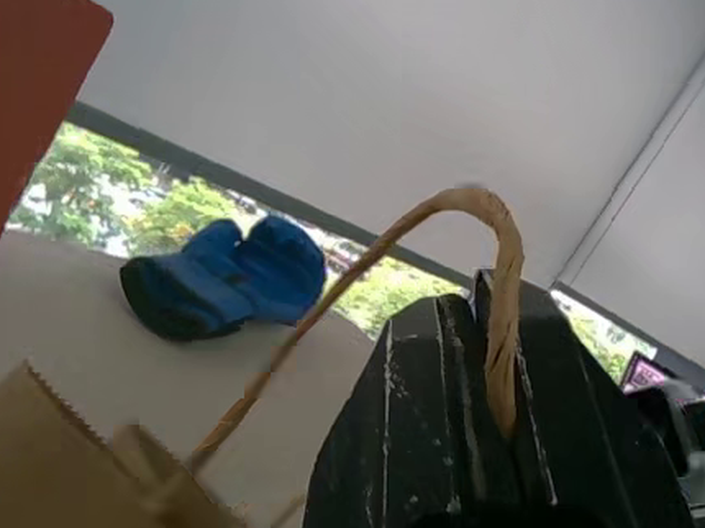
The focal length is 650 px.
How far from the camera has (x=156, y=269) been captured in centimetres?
61.2

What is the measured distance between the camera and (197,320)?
1.931 ft

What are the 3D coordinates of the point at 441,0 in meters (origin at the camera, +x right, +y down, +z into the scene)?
(0.142, -0.418, 1.023)

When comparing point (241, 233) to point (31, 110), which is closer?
point (31, 110)

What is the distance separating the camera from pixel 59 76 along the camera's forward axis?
48.6 centimetres

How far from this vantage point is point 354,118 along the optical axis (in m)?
1.04

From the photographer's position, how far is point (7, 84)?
47.0 centimetres

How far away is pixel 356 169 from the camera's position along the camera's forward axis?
3.566 ft

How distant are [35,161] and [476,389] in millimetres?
520

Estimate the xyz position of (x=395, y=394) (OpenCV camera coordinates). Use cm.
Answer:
(0.4, 1.3, 6.6)

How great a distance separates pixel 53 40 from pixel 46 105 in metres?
0.05

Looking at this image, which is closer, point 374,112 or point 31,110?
point 31,110

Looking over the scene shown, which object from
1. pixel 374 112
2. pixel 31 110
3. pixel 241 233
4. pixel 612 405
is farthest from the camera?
pixel 374 112

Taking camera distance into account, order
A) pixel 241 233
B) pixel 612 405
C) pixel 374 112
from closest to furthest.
1. pixel 612 405
2. pixel 241 233
3. pixel 374 112

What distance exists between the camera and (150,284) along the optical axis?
0.60 m

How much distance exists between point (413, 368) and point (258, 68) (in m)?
0.90

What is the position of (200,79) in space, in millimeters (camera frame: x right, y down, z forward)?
(-197, -243, 871)

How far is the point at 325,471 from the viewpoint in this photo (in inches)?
2.54

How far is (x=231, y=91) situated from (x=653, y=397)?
2.524 feet

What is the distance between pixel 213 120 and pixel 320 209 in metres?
0.25

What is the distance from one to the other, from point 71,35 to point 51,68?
0.090 ft

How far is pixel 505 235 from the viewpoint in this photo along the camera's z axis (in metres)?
0.08
